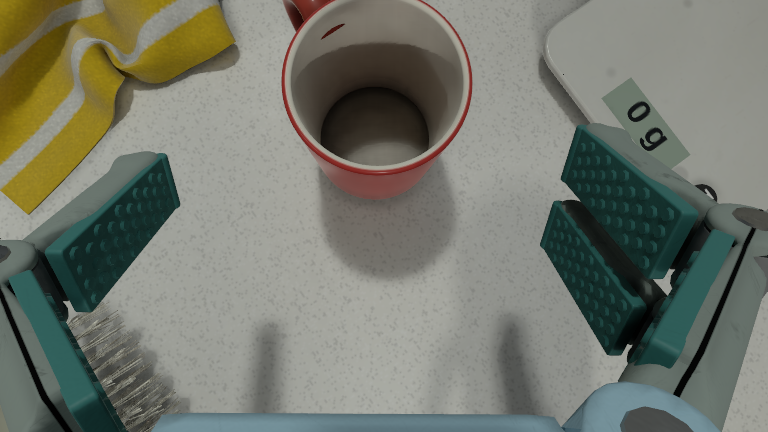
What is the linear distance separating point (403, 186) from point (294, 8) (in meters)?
0.107

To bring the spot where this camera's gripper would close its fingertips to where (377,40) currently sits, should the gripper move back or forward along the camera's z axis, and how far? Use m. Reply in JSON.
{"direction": "forward", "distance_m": 0.076}

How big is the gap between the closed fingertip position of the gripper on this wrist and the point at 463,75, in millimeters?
75

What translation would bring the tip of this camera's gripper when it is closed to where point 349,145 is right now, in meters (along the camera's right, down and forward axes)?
(-0.017, -0.034, 0.126)

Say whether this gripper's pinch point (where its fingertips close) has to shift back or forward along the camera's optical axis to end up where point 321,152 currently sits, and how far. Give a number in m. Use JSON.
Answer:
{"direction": "forward", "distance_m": 0.035}

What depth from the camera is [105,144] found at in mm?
258

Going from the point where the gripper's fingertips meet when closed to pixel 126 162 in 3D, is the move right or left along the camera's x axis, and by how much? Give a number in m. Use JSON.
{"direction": "left", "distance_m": 0.067}

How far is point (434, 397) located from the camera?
25.1 centimetres

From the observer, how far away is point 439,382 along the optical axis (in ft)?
0.825

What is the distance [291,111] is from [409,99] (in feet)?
0.370

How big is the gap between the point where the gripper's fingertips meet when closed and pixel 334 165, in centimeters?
4.1

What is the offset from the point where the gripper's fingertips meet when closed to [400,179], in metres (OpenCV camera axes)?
(0.012, -0.006, 0.057)

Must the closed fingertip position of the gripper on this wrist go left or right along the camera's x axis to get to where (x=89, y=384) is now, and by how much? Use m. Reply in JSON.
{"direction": "left", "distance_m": 0.037}

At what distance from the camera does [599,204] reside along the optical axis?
10.7 centimetres

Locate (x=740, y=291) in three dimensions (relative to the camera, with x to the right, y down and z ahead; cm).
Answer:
(5.7, 1.2, 6.5)

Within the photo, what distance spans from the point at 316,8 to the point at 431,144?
0.325 ft

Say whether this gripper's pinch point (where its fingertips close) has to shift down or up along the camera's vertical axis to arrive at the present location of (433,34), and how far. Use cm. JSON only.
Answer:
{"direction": "up", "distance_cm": 7.1}

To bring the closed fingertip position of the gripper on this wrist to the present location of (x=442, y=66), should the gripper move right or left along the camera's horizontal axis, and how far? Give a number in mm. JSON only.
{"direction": "right", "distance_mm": 33}

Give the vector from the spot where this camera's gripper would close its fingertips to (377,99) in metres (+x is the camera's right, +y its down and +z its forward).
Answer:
(0.001, -0.064, 0.130)

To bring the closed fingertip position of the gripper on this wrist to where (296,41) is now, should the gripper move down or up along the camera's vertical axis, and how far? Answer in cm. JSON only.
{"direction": "up", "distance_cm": 6.2}
